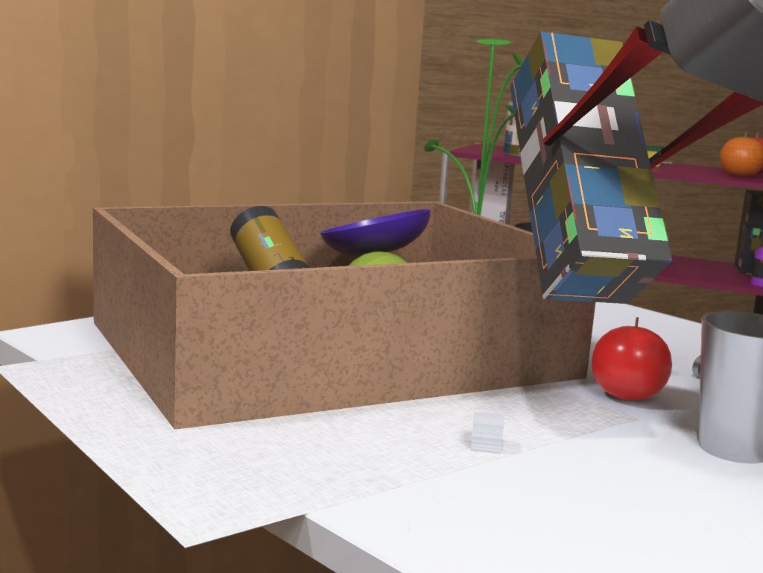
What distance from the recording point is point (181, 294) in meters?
0.727

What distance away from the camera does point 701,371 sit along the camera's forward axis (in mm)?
772

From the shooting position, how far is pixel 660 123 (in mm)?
4130

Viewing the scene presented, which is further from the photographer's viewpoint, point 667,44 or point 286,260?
point 286,260

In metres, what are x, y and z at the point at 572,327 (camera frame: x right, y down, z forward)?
(0.178, 0.038, 0.911)

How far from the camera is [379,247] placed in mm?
988

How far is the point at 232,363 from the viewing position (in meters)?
0.760

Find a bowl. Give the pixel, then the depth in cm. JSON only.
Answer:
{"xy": [378, 233], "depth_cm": 97.3}

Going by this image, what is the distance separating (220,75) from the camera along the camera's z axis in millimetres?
1205

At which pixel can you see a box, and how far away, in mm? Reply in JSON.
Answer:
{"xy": [586, 176], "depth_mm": 698}

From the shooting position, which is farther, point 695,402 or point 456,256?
point 456,256

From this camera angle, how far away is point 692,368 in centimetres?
95.4

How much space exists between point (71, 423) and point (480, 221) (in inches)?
19.72

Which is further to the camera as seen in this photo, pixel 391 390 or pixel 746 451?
pixel 391 390

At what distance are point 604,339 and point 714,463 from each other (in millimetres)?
160

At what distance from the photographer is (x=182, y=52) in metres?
1.160

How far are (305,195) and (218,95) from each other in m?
0.199

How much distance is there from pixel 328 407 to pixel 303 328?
2.94 inches

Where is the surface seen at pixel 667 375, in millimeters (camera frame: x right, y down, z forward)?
(253, 79, 863)
